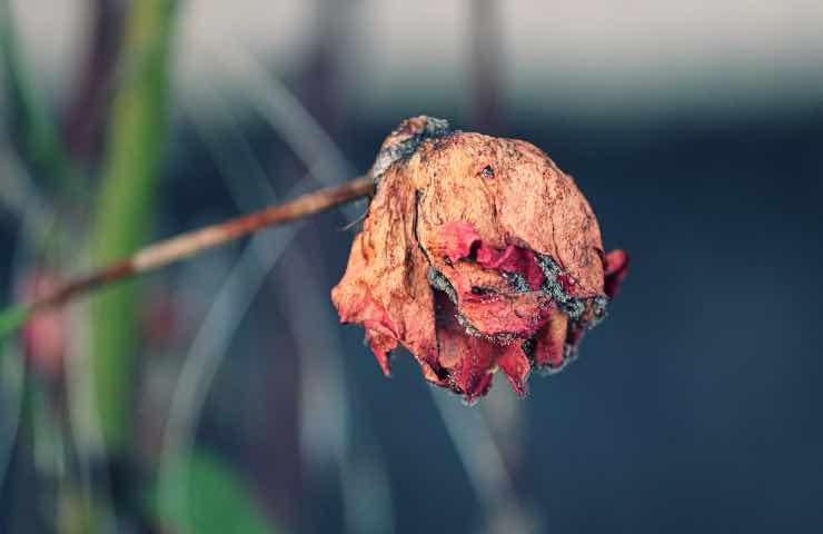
<question>What depth would a depth sensor at the camera report for the red petal @ (463,353), in centimetres?</question>
<answer>25.6</answer>
<question>what is distance of the dried flower head @ (476,258) to the camera
[centimetres]</question>
<answer>25.0</answer>
<question>Please estimate how far the thin branch @ (200,243) lies from the dried flower head @ (476,258). [centimetres]</question>
<answer>4.0</answer>
<question>How far off is the red petal @ (463,353) from the surface at (502,371), in centimetres?</question>
<answer>0.7</answer>
<question>What distance separates the surface at (426,154) from the surface at (503,160), in centimetres?</question>
<answer>1.2</answer>
<question>Check if the surface at (426,154) is closer to camera than the surface at (159,95). (Y/N)</question>
<answer>Y</answer>
